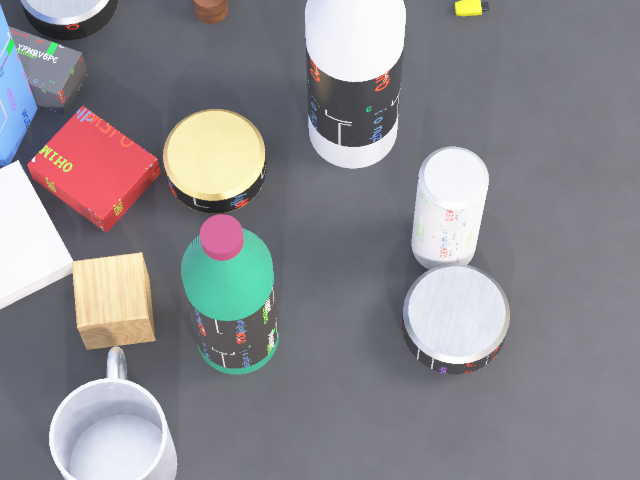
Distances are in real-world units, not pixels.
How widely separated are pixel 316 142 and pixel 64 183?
0.213 m

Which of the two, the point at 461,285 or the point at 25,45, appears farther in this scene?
the point at 25,45

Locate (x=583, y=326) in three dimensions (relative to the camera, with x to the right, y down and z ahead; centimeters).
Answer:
(21.4, 7.0, 130.7)

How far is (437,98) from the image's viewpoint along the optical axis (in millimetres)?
1392

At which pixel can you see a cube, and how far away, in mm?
[113, 301], 1259 mm

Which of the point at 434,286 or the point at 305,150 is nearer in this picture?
the point at 434,286

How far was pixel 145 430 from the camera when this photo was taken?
1.271 m

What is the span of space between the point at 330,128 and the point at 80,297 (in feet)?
0.799

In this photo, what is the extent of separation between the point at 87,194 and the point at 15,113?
0.094 metres

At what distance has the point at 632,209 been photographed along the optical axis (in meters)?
1.348

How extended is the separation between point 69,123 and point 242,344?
0.264 metres

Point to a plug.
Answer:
(470,7)

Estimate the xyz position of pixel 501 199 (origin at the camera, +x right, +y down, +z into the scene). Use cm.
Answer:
(15.3, -3.4, 135.3)

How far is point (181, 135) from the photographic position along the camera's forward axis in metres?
1.340

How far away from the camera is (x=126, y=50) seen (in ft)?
4.638

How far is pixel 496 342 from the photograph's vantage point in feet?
4.154

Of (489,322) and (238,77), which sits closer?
(489,322)

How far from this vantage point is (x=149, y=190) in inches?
53.50

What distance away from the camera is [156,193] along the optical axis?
1.358m
